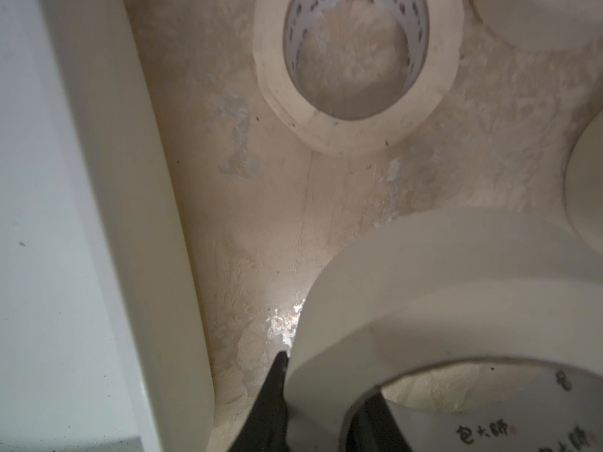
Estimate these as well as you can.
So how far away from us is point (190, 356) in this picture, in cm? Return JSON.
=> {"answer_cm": 18.3}
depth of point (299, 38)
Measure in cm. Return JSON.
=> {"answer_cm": 16.7}
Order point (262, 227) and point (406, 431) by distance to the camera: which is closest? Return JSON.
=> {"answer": "point (406, 431)"}
